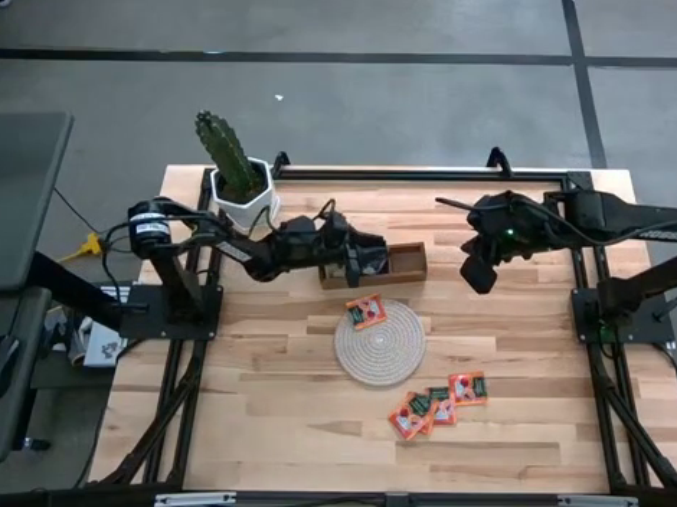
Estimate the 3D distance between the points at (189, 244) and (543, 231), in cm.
53.7
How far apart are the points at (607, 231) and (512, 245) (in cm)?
14.7
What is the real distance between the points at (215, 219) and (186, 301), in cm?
23.8
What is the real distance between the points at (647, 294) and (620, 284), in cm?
5.6
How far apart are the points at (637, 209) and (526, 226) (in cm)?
15.6
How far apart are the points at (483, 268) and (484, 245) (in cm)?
5.8
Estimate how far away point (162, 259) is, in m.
0.77
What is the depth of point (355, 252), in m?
0.93
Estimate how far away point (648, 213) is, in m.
0.64
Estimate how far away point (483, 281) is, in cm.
73.0
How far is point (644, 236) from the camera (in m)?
0.65
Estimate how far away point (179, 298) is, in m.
0.89
